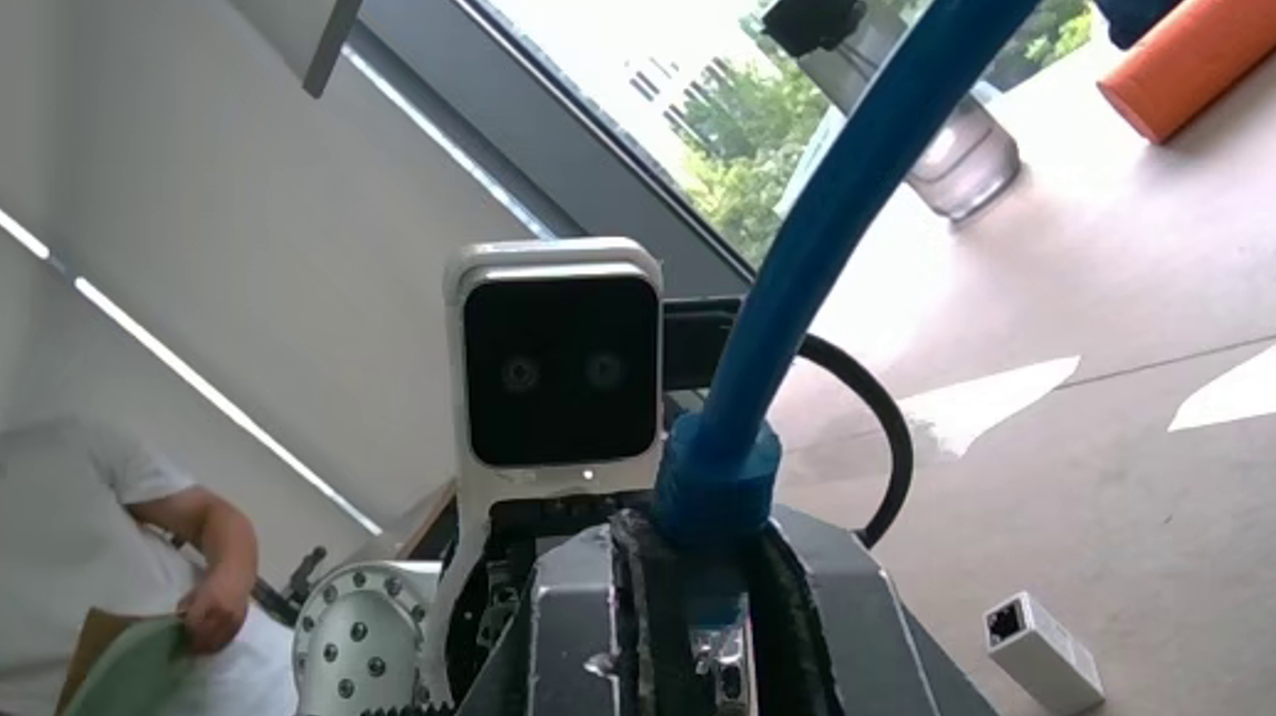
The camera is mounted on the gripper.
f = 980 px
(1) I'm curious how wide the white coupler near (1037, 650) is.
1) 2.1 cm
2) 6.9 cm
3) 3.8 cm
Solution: 1
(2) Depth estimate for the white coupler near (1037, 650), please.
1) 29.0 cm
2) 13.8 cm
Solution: 1
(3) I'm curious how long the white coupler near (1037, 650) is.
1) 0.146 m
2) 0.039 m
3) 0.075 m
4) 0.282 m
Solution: 2
